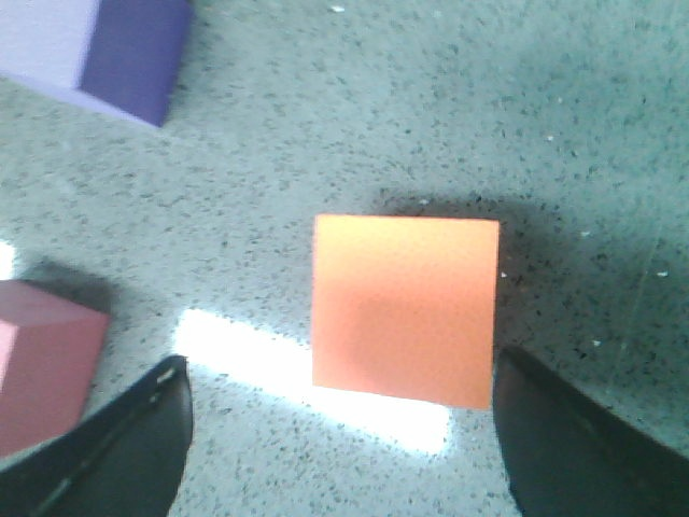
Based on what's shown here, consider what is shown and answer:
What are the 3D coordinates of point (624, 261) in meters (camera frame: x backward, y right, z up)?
(-0.216, 0.115, -0.006)

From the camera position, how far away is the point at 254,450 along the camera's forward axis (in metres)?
0.24

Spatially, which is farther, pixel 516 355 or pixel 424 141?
pixel 424 141

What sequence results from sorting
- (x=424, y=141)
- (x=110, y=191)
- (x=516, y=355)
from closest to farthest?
(x=516, y=355), (x=424, y=141), (x=110, y=191)

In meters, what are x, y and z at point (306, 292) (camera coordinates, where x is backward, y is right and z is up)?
(-0.242, -0.016, -0.021)

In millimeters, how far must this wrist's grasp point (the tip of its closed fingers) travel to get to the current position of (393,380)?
57

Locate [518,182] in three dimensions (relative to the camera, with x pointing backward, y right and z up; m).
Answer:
(-0.226, 0.075, 0.027)

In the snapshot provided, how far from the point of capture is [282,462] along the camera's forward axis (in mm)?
241

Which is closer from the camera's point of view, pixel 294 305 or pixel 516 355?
pixel 516 355

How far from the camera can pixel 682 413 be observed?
211 mm

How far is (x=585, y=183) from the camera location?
220 mm

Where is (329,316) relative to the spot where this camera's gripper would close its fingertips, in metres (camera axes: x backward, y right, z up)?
(-0.060, -0.007, 0.009)

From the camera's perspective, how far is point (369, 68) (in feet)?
0.79

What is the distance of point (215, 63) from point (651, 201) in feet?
0.66

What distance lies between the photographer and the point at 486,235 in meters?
0.17

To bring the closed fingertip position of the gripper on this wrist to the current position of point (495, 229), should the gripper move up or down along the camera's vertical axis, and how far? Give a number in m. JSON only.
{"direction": "up", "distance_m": 0.037}

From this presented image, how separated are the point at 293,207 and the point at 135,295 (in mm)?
89

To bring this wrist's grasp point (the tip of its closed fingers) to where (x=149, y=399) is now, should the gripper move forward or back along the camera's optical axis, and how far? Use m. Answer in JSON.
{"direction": "back", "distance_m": 0.024}

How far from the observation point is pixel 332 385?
0.575 feet

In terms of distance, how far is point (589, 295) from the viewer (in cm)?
21.9

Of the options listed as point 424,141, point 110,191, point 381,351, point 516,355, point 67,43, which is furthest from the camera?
point 110,191

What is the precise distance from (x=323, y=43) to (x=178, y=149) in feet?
0.28

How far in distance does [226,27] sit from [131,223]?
0.10 meters

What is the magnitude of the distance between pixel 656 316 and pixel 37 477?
21.9 cm

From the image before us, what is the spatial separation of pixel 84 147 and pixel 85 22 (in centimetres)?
8.1

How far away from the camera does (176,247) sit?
25.4 centimetres
